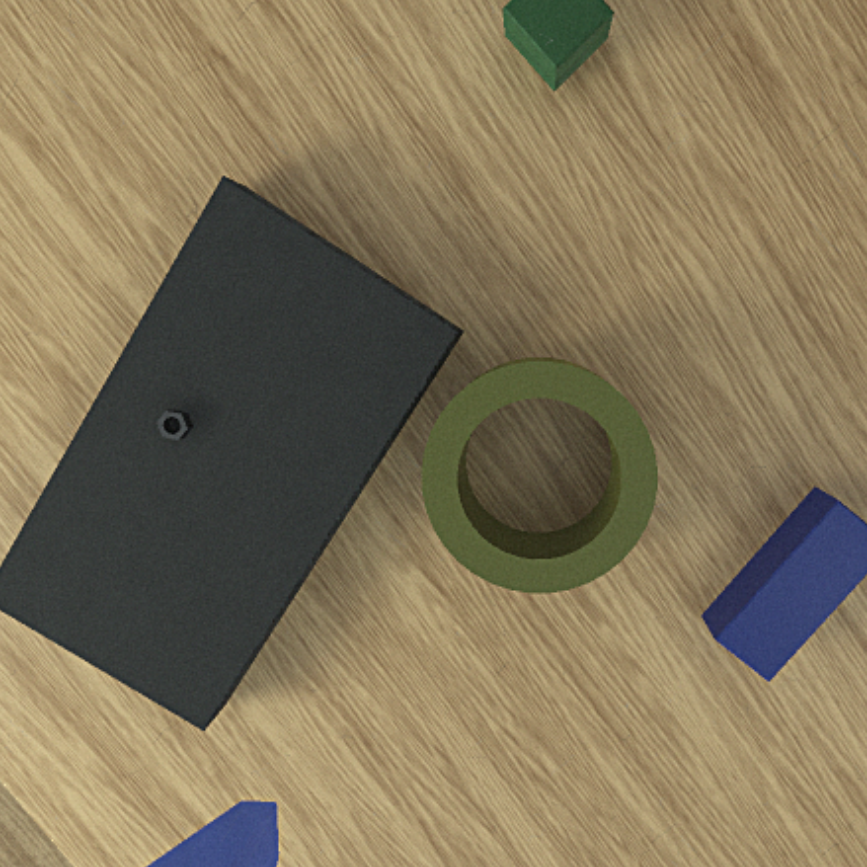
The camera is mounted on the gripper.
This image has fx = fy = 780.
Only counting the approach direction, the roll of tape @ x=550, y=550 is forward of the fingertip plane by 26.8 cm.
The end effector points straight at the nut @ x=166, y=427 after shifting 18.6 cm to the left and 2.5 cm up.
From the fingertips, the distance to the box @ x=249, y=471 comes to 30.9 cm.
